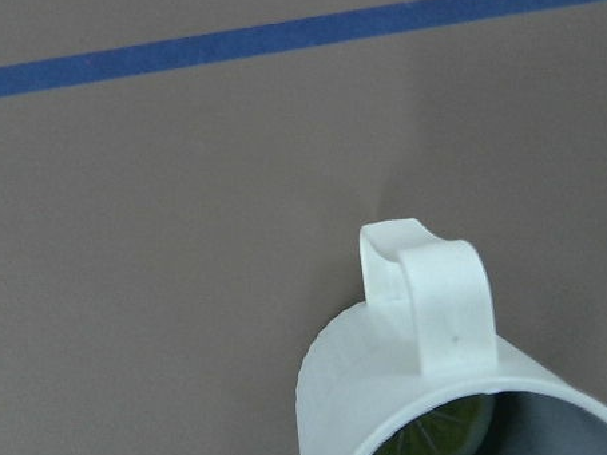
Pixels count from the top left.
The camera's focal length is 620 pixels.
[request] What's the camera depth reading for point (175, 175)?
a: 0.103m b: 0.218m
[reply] b
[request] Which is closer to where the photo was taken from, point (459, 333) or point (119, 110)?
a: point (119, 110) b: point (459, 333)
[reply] b
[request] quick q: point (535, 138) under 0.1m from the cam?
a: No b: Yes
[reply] a
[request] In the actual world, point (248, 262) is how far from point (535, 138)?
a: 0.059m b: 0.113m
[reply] b
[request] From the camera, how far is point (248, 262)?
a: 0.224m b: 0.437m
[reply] a
